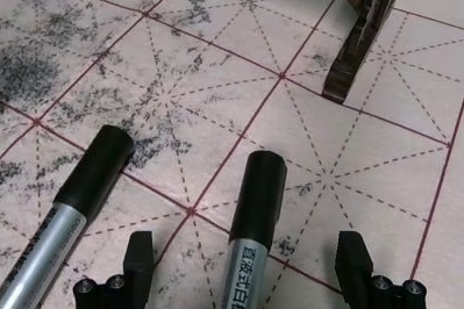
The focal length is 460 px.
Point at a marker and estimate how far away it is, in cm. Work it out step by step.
Pixel: (80, 199)
Edge pixels: (24, 249), (57, 270)
Size in the image = √((57 − 24)² + (270 − 249)²) = 39 px
Physical size ≈ 1.6 cm
Distance from the camera = focal length × physical size ÷ size in the image = 460 × 1.6 ÷ 39 = 18.9 cm
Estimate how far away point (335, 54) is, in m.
0.284
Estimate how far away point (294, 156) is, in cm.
23.7
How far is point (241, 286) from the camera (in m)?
0.179
